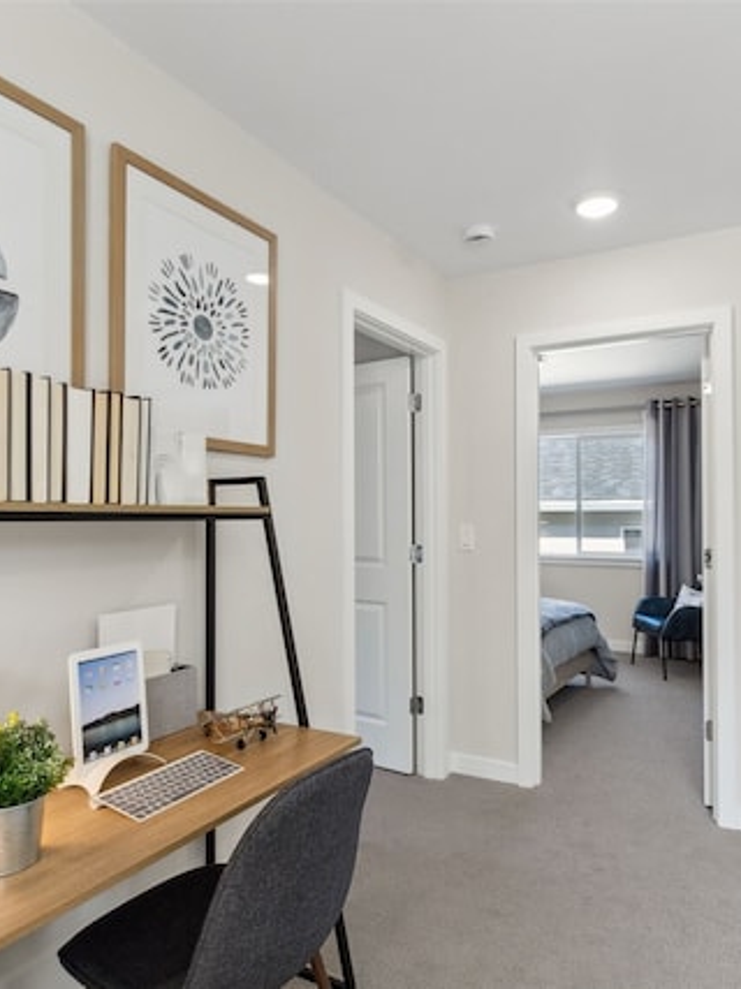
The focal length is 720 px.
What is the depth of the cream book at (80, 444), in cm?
139.0
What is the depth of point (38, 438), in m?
1.320
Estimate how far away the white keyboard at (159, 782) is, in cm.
148.3
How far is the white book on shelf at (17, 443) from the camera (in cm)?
128.9
